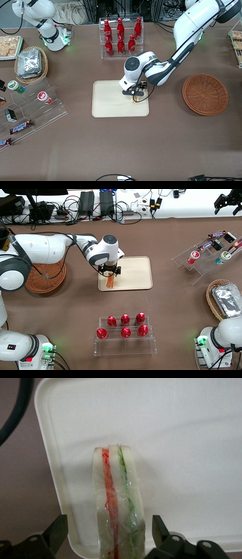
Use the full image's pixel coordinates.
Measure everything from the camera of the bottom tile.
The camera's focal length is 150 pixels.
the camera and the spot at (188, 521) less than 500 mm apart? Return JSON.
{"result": true}
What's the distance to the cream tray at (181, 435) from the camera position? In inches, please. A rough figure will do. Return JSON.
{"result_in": 7}
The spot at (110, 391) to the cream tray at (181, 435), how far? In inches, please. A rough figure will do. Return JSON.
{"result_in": 4}
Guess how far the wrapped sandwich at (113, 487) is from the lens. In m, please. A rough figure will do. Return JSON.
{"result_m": 0.16}
